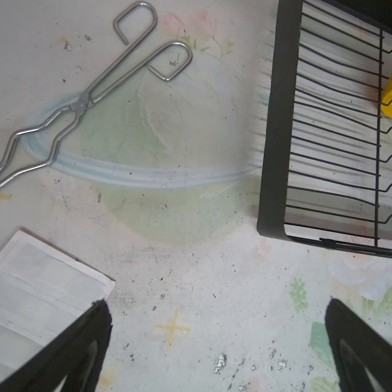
[INFO] sideways move to the flat white packet at <15, 305>: Left by 16.0 cm.
[INFO] the flat white packet at <15, 305> camera depth: 17.5 cm.
